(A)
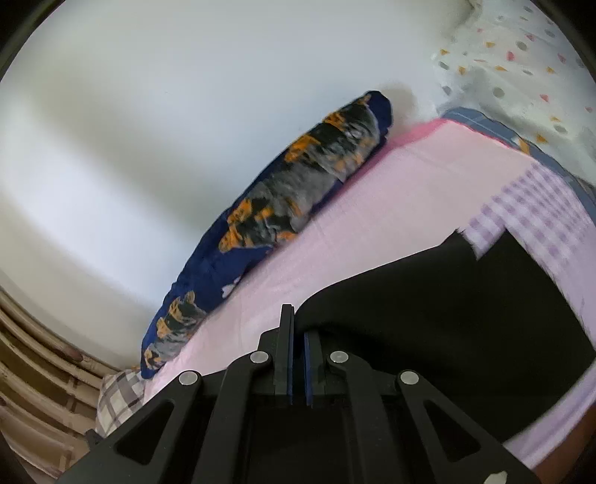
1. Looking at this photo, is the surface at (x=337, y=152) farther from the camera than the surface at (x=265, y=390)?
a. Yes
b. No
a
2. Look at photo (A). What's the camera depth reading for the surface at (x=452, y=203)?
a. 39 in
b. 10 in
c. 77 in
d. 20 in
b
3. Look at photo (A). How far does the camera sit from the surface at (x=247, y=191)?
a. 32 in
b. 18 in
b
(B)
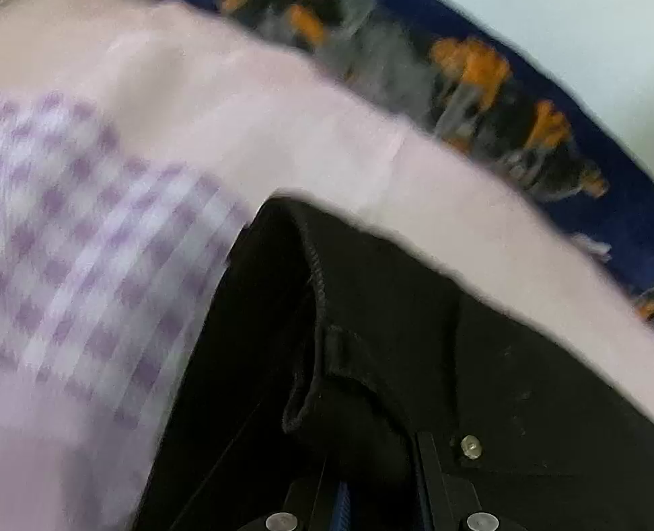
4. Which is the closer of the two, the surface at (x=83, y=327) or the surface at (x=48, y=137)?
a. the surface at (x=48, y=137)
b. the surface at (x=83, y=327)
b
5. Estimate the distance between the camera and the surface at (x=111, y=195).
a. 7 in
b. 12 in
a
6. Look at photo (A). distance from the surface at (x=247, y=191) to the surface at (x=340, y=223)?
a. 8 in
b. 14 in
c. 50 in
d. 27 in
a
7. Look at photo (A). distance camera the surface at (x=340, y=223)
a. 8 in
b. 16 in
b
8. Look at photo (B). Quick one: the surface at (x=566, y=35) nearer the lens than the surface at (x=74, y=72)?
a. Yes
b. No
b
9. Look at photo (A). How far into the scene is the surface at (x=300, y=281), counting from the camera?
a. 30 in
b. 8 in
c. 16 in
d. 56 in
c
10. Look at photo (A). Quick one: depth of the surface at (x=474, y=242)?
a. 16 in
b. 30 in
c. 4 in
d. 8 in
d
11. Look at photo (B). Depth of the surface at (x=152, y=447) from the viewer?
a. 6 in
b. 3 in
a
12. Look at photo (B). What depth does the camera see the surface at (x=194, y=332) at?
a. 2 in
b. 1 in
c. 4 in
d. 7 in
d
